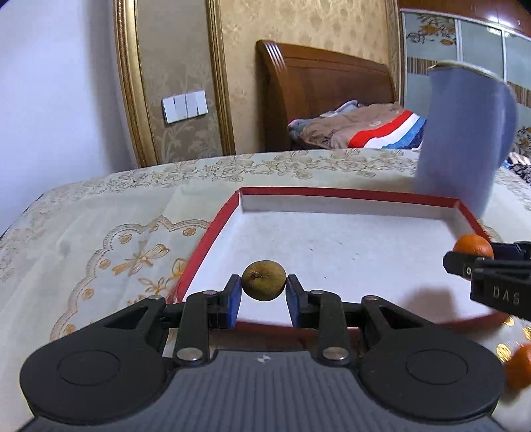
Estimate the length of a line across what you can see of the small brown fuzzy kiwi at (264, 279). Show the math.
True size ~ 2.6 cm
Opposite edges: (264, 260), (264, 301)
Size in pixels = 301 - 260 = 41 px
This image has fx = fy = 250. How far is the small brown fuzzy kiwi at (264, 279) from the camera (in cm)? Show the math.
Depth = focal length * true size / size in pixels = 250 * 2.6 / 41 = 15.9 cm
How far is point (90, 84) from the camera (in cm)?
58.9
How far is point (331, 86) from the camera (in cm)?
129.9
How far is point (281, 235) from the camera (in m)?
0.295
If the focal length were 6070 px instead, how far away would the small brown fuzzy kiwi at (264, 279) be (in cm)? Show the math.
Depth = focal length * true size / size in pixels = 6070 * 2.6 / 41 = 384.9 cm
